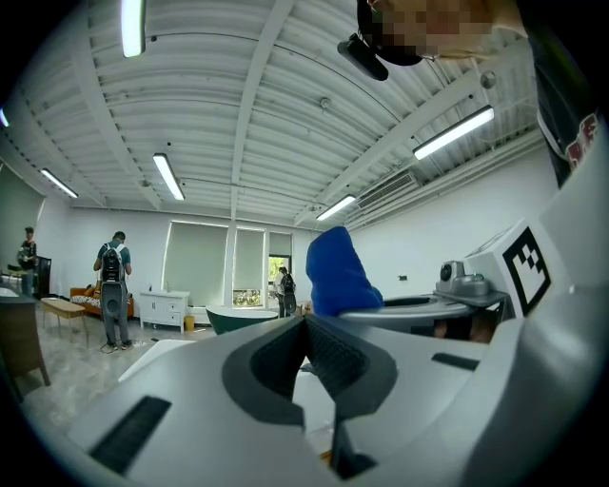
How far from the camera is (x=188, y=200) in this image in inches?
107.80

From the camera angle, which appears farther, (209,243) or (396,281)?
(209,243)

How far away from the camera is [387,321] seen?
0.089m

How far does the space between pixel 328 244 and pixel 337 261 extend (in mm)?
19

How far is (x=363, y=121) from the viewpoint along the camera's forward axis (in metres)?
1.365

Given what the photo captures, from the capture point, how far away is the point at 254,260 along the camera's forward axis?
12.492ft

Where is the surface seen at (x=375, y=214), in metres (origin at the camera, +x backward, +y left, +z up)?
(-3.043, -1.642, 0.689)

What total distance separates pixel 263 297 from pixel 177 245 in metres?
2.581

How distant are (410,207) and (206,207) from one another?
4.713 meters

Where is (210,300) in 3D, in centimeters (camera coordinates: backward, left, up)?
(-309.0, 228.5, -137.6)

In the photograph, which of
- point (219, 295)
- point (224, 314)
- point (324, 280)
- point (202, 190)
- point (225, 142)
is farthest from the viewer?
point (219, 295)

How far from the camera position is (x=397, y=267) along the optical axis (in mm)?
2892

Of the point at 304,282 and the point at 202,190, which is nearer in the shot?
the point at 202,190

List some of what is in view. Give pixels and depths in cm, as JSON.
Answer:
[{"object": "cloth", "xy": [338, 274], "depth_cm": 12.6}]

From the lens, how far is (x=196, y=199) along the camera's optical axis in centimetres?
275.4

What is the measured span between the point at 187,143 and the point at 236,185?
1018 mm

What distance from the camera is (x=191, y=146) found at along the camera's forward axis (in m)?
1.490

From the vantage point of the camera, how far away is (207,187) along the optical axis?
2451 millimetres
